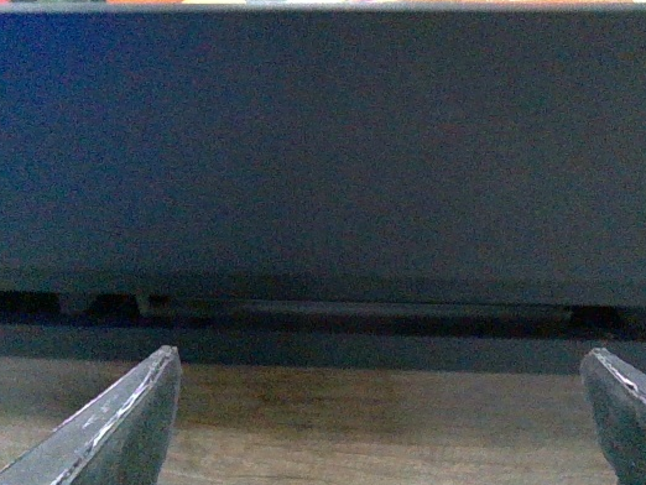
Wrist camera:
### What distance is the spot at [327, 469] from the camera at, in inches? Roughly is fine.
About 12 inches.

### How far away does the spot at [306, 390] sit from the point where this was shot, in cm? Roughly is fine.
Roughly 34 centimeters from the viewpoint.

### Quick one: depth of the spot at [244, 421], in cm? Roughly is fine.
Roughly 33 centimeters.

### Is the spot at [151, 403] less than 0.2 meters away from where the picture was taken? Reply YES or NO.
YES

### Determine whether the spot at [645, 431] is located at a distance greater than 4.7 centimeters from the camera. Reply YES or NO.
YES

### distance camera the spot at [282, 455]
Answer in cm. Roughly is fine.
32 centimeters.

